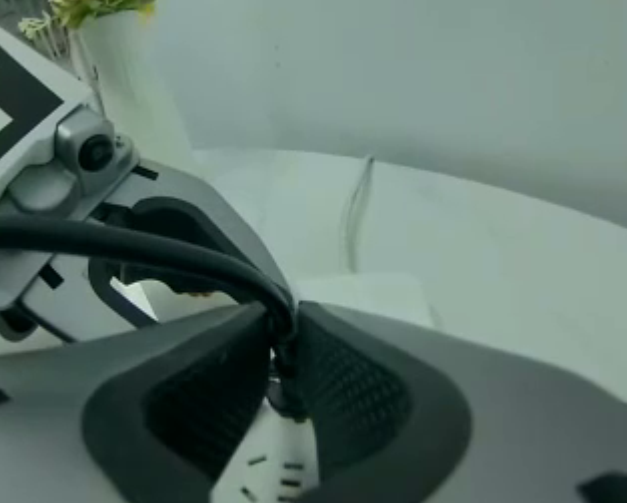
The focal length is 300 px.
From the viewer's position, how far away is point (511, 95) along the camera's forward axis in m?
0.22

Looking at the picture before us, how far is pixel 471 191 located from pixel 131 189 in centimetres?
28.4

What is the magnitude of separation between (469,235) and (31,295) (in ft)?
0.90

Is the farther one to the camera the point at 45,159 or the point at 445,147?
the point at 445,147

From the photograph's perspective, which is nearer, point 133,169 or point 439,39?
point 133,169

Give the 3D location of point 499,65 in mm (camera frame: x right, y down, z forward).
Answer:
(168, -146, 208)

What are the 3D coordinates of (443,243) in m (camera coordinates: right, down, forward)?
(0.102, -0.003, 0.235)

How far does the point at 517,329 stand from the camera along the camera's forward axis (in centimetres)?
17.5

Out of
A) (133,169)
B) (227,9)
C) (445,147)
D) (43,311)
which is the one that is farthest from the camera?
(227,9)

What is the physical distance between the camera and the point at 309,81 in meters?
0.37

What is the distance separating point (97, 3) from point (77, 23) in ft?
0.11

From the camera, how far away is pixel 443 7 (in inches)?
7.94

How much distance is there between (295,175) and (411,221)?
0.528 feet

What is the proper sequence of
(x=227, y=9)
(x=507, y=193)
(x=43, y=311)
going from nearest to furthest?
(x=43, y=311)
(x=507, y=193)
(x=227, y=9)

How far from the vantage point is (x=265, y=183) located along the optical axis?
0.36 metres

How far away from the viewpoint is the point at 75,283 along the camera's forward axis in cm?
10.1

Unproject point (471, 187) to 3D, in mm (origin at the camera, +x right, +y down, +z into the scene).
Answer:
(157, -55, 281)

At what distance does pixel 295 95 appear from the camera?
0.41m

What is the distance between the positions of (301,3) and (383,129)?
0.20 metres

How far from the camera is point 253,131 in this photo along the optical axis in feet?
1.80

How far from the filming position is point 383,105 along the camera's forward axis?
12.51 inches

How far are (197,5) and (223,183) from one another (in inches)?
15.95
